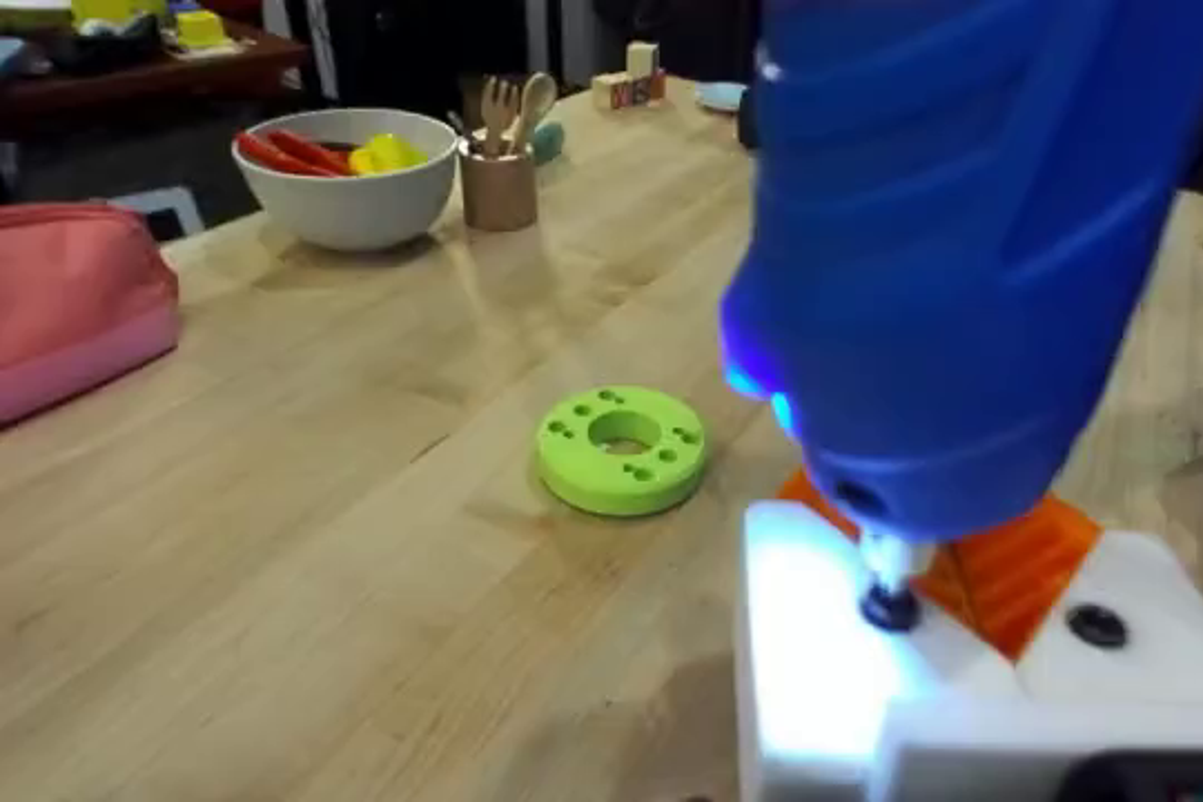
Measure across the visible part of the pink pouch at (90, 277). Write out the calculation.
Actual size ≈ 10.9 cm
Edges: (90, 201), (90, 388)
Size in the image = 388 - 201 = 187 px
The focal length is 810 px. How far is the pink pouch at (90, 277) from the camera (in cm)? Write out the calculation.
Distance from the camera = focal length × actual size / size in the image = 810 × 10.9 / 187 = 47.2 cm
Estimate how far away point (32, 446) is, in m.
0.41
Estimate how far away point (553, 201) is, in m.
0.71
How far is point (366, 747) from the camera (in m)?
0.30
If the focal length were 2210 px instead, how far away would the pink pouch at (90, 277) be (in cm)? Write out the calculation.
Distance from the camera = focal length × actual size / size in the image = 2210 × 10.9 / 187 = 128.8 cm
